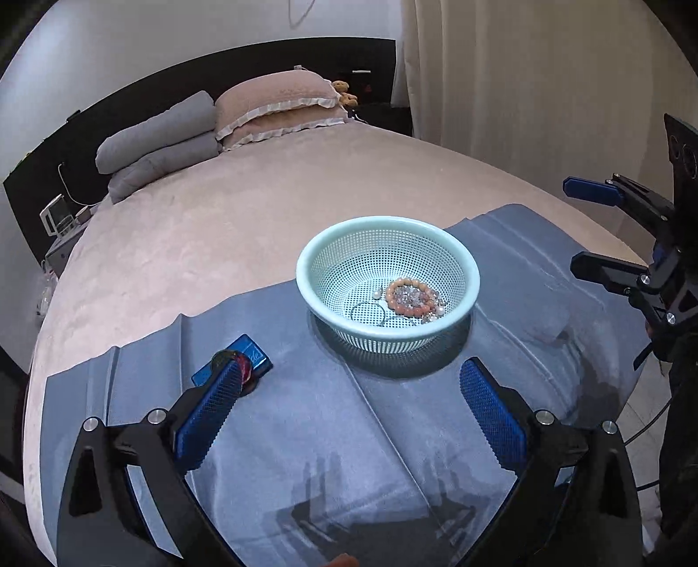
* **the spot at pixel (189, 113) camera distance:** 88.6 centimeters.
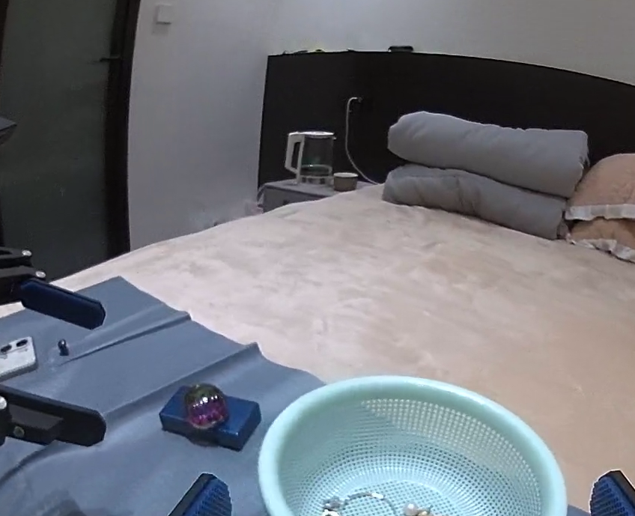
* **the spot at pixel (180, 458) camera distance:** 36.7 centimeters.
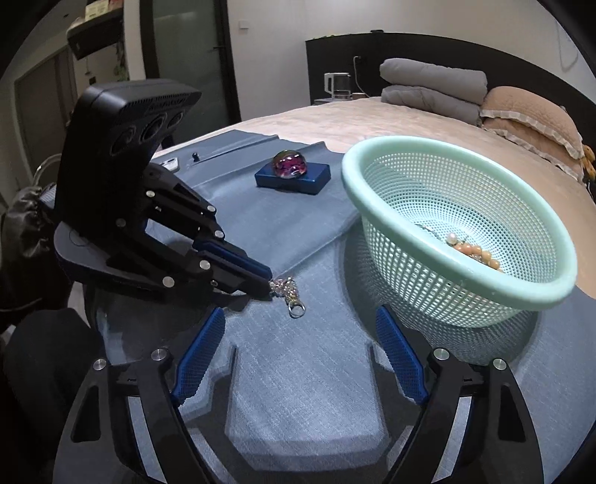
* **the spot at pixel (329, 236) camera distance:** 20.2 centimeters.
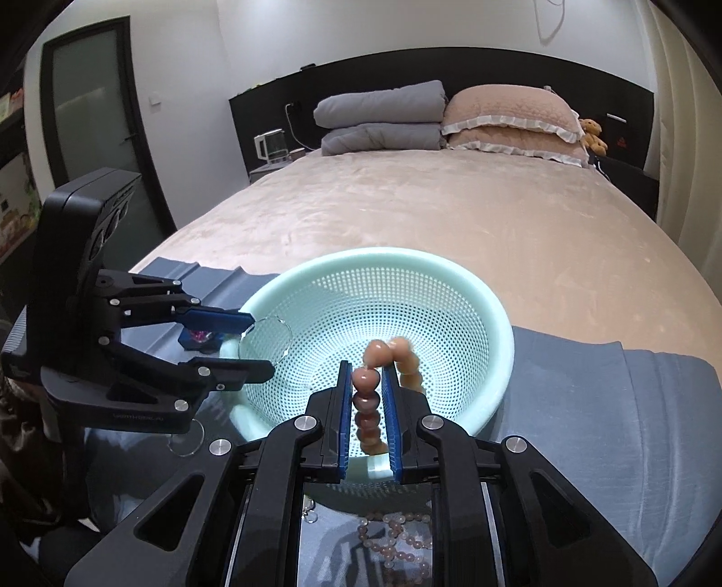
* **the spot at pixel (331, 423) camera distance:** 7.8 centimeters.
